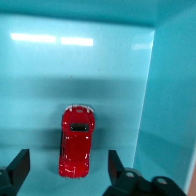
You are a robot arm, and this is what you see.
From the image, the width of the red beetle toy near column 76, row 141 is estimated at 41 millimetres.
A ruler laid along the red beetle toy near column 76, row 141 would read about 101 millimetres.
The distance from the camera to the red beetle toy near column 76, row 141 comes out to 202 millimetres.
